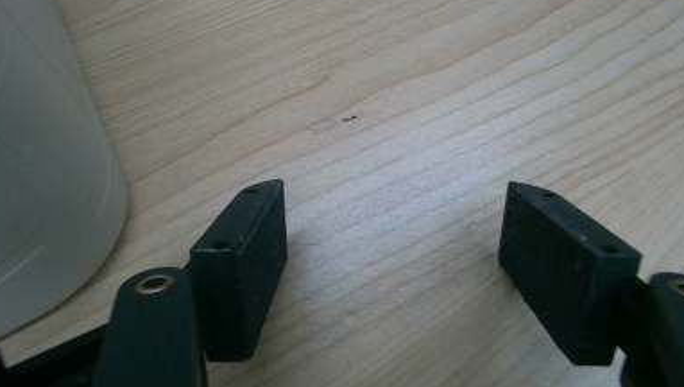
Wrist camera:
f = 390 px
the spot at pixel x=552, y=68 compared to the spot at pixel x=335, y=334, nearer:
the spot at pixel x=335, y=334
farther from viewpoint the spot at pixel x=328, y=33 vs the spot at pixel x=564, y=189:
the spot at pixel x=328, y=33
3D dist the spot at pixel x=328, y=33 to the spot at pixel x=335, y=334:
11.2 centimeters
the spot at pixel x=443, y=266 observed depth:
10.4 centimeters
